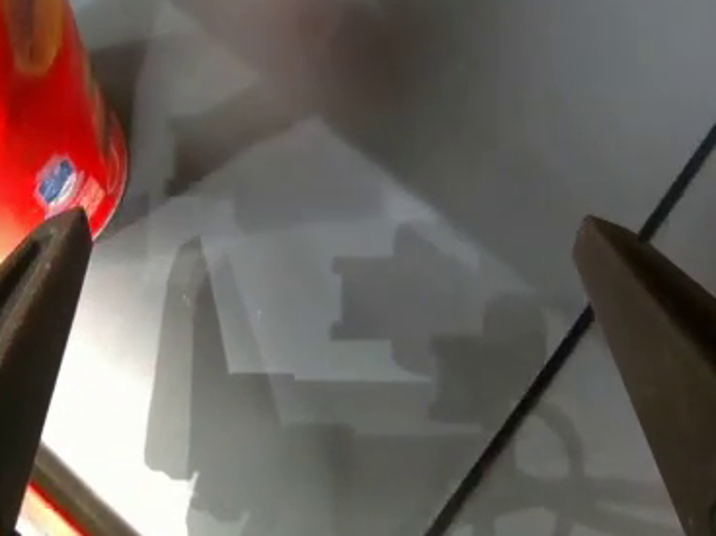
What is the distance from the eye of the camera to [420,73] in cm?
19.9

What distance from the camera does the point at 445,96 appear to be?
0.198 m

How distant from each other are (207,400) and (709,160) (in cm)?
16.9

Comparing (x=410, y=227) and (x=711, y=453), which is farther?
(x=410, y=227)

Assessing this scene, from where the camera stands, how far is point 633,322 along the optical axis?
0.346ft

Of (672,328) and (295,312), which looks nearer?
(672,328)

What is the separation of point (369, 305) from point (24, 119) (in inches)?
4.16

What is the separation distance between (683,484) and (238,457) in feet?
0.376

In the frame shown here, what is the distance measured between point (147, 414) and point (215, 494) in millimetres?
29

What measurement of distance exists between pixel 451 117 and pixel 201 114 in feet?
0.250

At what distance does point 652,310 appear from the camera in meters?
0.099

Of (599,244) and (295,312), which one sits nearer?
(599,244)

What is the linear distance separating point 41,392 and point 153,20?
13.8 cm

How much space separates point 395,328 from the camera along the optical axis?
0.186 metres

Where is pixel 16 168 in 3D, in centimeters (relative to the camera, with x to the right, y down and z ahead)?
(-6.9, -2.0, 12.1)

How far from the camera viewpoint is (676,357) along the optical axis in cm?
9.4

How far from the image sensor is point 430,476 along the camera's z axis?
0.180 metres

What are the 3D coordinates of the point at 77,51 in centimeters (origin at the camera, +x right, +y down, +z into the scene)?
(-6.2, -4.8, 13.2)

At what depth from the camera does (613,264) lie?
11.0cm

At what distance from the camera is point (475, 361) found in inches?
7.36

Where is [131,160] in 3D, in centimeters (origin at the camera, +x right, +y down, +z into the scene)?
(-6.9, -3.2, 18.5)
